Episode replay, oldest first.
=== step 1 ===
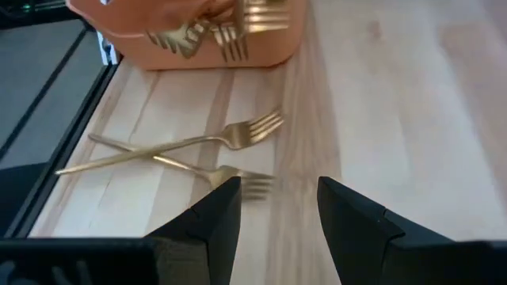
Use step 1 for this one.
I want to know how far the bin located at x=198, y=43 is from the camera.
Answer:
approximately 18.8 centimetres
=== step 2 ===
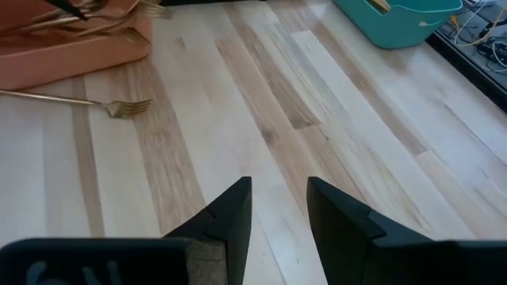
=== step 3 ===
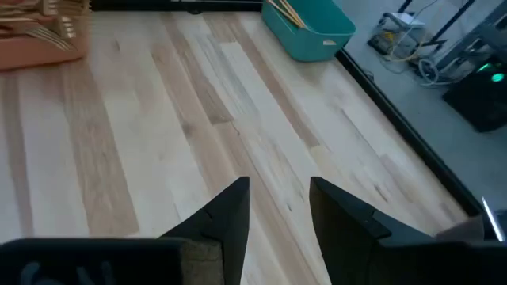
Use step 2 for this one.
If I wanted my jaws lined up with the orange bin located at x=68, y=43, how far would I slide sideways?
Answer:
21.8 centimetres to the left
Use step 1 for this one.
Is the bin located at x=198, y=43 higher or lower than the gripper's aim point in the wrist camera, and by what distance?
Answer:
5.8 centimetres up
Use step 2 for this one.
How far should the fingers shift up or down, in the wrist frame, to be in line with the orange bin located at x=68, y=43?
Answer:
5.9 centimetres up
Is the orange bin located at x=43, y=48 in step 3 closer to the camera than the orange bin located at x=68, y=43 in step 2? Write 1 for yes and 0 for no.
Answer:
0
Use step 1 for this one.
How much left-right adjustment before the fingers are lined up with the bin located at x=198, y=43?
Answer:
5.5 centimetres to the left
